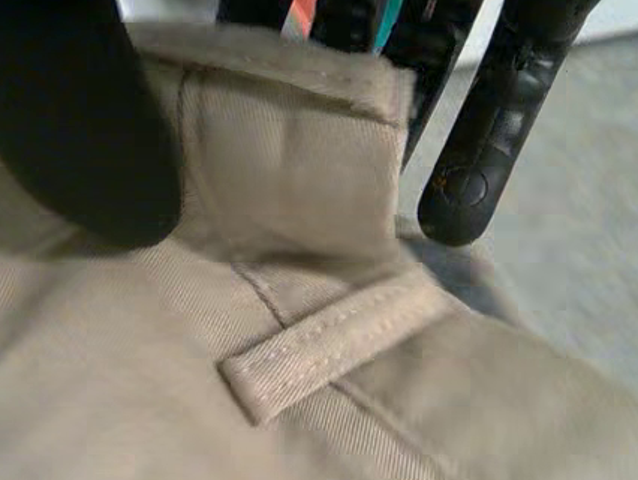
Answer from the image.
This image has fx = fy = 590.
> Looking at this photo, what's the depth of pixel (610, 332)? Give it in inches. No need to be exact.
Estimated at 24 in.
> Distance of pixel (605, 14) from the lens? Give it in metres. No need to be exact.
Pixel (605, 14) sits about 0.83 m away.
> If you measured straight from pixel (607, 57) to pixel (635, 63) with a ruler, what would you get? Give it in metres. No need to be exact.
The distance is about 0.04 m.
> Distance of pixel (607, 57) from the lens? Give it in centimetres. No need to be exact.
Estimated at 82 cm.
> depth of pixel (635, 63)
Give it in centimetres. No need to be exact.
That's 80 cm.
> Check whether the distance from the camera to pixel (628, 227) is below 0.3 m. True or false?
False
